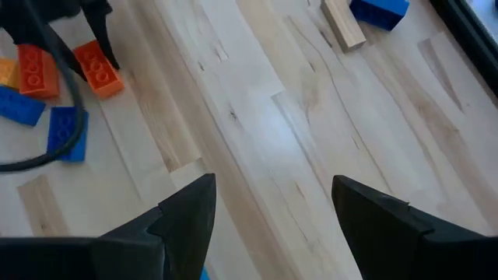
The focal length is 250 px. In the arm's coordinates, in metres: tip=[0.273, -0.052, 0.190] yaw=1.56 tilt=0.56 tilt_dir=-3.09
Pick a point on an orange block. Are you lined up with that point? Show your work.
Orange block: at (101, 74)
Spot straight below the gripper: (268, 190)
Error right in the picture ~ -0.200 m
Error up in the picture ~ 0.137 m
Picture right, in the arm's axes = (cos(yaw), sin(yaw)) = (cos(1.56), sin(1.56)) = (0.011, 1.000)
Picture up, in the arm's axes = (-sin(yaw), cos(yaw)) = (-1.000, 0.011)
Move = error right * picture right + error up * picture up = -0.200 * (0.011, 1.000) + 0.137 * (-1.000, 0.011) = (-0.139, -0.198) m
Target = tip + move = (0.273, -0.052) + (-0.139, -0.198) = (0.134, -0.250) m
Distance to move = sqrt((-0.139)**2 + (-0.198)**2) = 0.242 m
Lined up (within 0.02 m)? 0.242 >= 0.02, so no
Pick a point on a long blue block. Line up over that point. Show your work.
Long blue block: at (383, 12)
Spot straight below the gripper: (268, 190)
Error right in the picture ~ 0.142 m
Error up in the picture ~ 0.212 m
Picture right, in the arm's axes = (cos(yaw), sin(yaw)) = (cos(1.56), sin(1.56)) = (0.011, 1.000)
Picture up, in the arm's axes = (-sin(yaw), cos(yaw)) = (-1.000, 0.011)
Move = error right * picture right + error up * picture up = 0.142 * (0.011, 1.000) + 0.212 * (-1.000, 0.011) = (-0.210, 0.144) m
Target = tip + move = (0.273, -0.052) + (-0.210, 0.144) = (0.063, 0.092) m
Distance to move = sqrt((-0.210)**2 + 0.144**2) = 0.255 m
Lined up before moving (within 0.02 m)? 0.255 >= 0.02, so no
